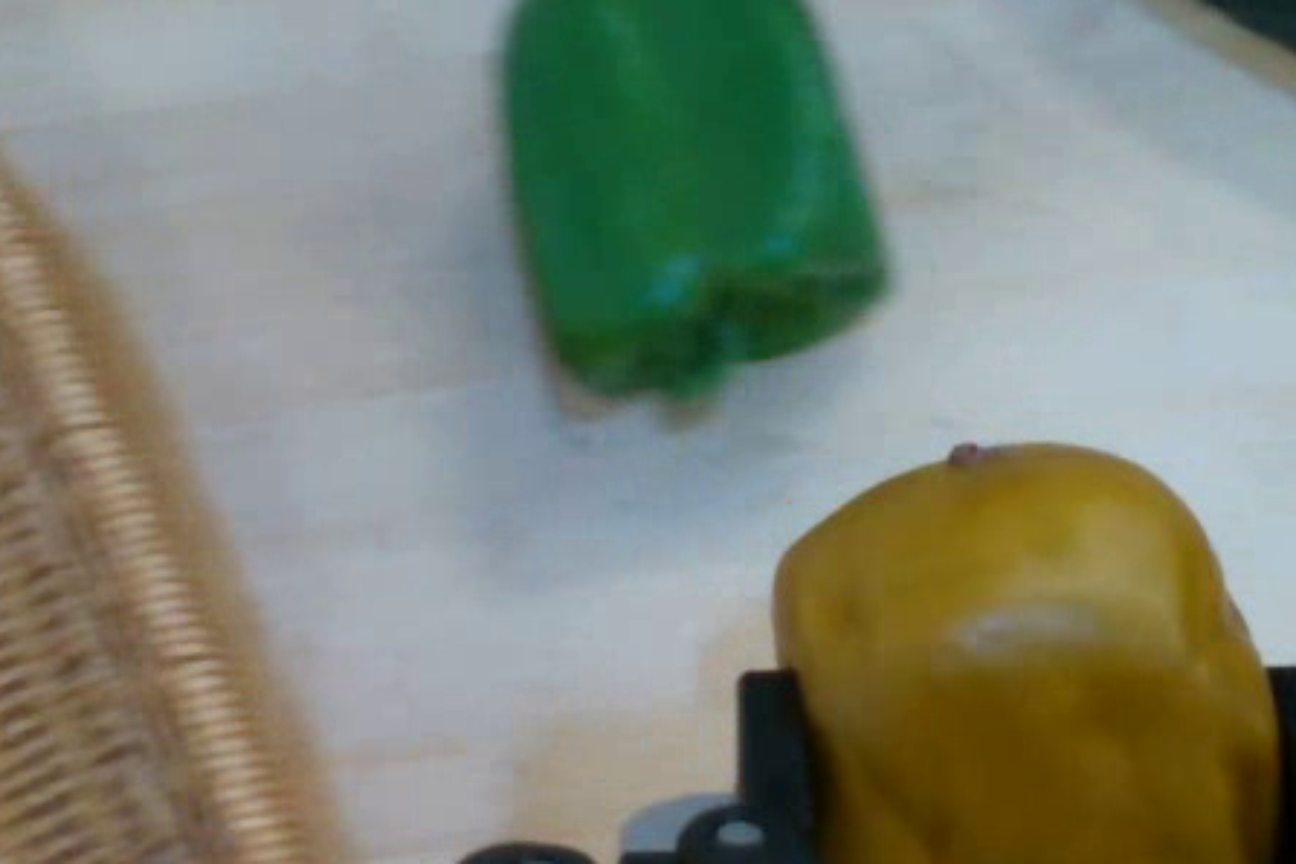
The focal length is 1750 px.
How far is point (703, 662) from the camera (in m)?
0.343
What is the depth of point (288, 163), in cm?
37.3
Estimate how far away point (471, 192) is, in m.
0.365
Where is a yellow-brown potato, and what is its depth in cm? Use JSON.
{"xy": [1033, 720], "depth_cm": 15.5}
